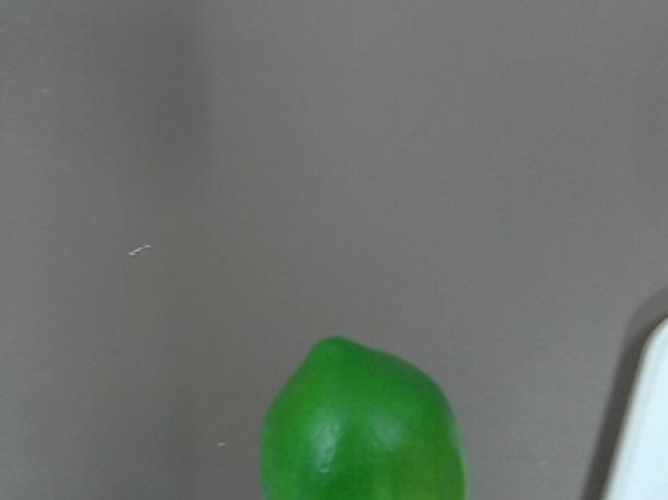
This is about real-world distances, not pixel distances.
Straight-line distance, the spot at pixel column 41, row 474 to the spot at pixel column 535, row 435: 27.7 cm.
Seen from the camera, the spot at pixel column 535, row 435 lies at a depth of 34.4 cm.
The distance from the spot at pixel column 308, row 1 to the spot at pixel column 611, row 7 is 15.1 cm.
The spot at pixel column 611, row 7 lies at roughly 30.8 cm from the camera.
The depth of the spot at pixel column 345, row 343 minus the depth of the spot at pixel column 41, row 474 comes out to -19.6 cm.
